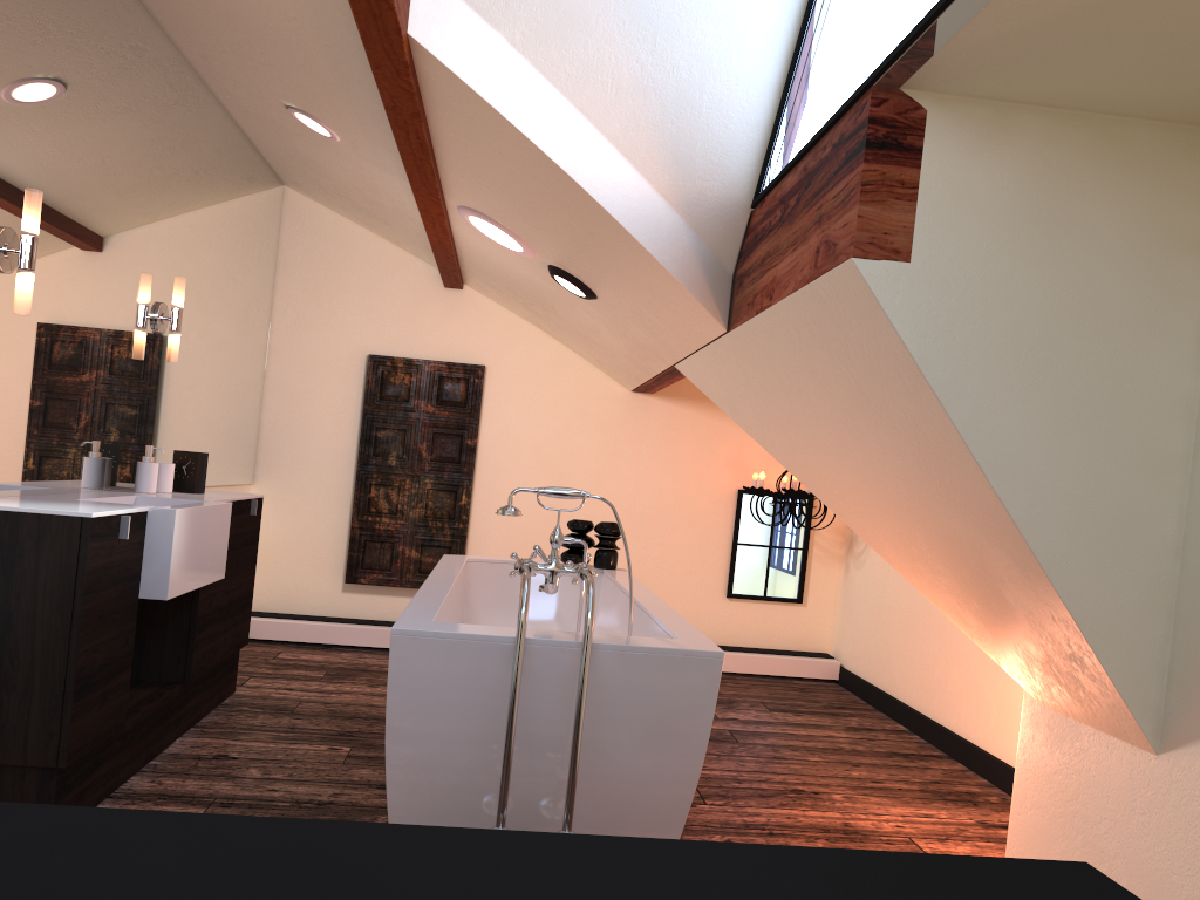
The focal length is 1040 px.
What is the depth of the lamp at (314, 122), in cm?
395.7
